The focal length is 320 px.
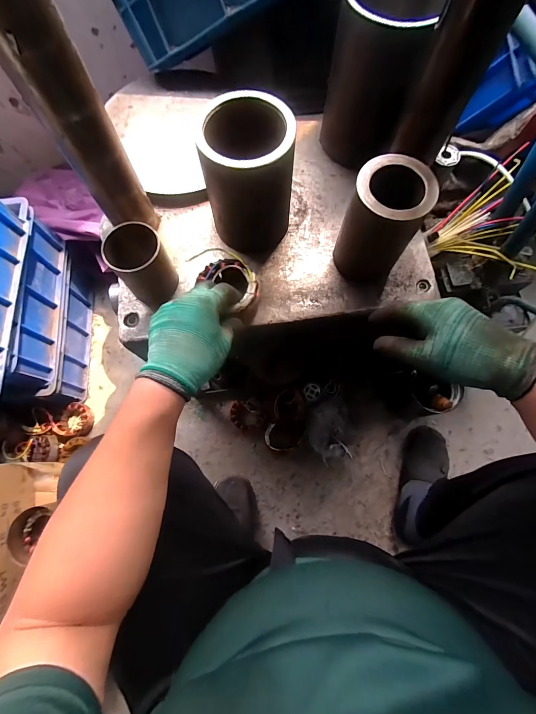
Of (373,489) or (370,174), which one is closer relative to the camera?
(370,174)

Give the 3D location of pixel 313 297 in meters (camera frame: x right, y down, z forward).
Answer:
(0.066, -0.085, 0.455)

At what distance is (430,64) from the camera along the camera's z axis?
32.4cm

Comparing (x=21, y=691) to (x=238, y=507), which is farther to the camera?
(x=238, y=507)

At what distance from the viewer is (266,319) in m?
0.444

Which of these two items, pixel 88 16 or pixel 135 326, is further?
pixel 88 16

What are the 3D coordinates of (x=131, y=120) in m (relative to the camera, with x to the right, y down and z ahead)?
(-0.226, -0.391, 0.526)

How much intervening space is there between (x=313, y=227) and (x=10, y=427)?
789 mm

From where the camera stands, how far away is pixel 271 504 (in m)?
0.779

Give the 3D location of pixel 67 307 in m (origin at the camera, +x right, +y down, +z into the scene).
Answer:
(-0.513, -0.126, 0.811)

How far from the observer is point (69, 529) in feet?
0.981

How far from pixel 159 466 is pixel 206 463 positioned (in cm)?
50.2

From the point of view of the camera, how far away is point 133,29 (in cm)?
49.0

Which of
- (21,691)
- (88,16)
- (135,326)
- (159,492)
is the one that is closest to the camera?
(21,691)

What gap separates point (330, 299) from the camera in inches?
17.87

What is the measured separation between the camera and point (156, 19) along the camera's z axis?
1.561 feet

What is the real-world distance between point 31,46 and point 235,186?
19.9 centimetres

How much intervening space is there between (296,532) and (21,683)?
0.620 meters

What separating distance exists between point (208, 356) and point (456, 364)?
0.244 metres

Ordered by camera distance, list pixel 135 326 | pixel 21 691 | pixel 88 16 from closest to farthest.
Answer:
pixel 21 691, pixel 135 326, pixel 88 16

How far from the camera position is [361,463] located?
0.805m

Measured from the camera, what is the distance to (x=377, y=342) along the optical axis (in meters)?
0.359

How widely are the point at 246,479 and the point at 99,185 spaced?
0.657m
